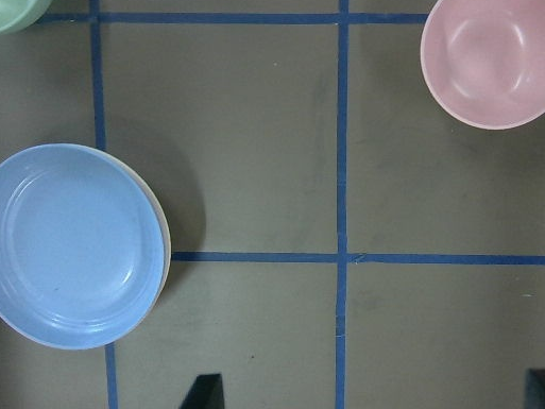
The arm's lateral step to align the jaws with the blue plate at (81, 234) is 10.7 in left.
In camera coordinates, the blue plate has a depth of 19.8 in.
